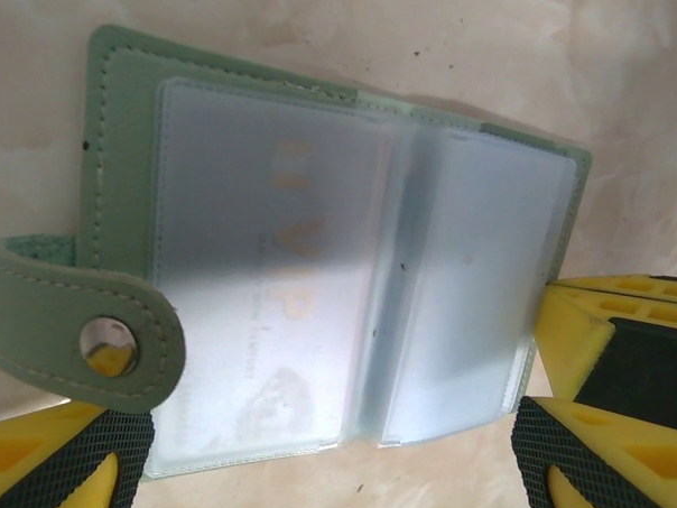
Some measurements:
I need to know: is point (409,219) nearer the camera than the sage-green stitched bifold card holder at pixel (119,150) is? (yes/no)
no

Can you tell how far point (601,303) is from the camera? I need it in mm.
It's about 142 mm away.

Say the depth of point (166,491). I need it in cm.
Approximately 12 cm.

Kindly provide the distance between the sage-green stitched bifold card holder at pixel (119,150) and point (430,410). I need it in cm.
They're about 12 cm apart.

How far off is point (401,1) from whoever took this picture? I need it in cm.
I'd estimate 11 cm.

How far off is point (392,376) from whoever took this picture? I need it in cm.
I'd estimate 14 cm.

